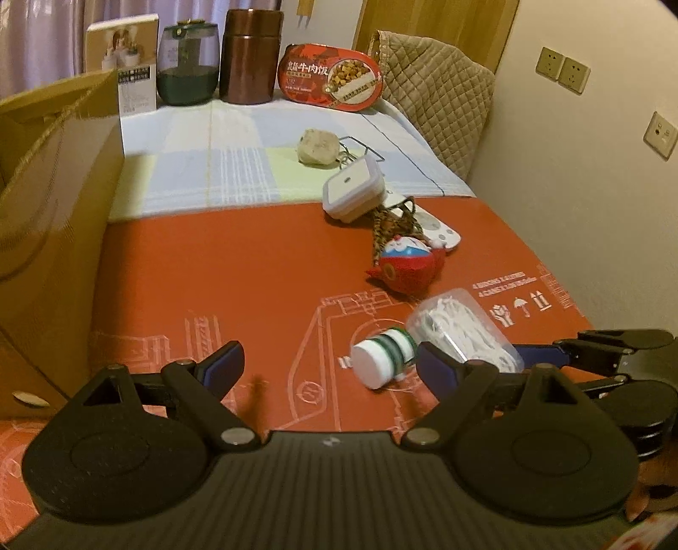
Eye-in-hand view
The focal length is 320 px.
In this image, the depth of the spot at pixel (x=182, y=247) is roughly 253mm.
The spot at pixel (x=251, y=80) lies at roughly 498mm from the camera.
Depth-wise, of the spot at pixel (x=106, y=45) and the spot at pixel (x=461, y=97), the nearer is the spot at pixel (x=106, y=45).
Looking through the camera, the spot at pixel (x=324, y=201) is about 311mm away.
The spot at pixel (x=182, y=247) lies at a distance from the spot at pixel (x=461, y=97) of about 813mm.
